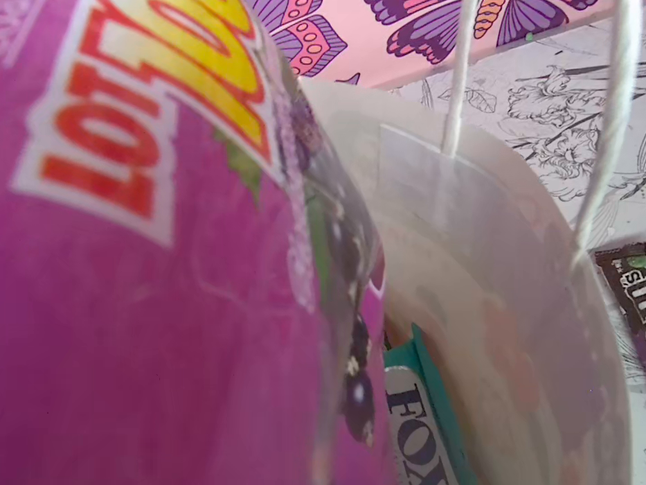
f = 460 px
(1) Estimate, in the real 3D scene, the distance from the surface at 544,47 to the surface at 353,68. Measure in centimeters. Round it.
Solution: About 24 centimeters.
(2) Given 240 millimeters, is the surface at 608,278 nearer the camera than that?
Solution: No
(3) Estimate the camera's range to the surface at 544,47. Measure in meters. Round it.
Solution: Approximately 0.58 meters.
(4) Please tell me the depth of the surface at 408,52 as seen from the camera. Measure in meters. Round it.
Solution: That's 0.59 meters.
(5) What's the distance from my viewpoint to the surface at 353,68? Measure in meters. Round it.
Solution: Its depth is about 0.59 meters.
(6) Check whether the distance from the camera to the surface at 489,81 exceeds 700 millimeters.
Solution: No
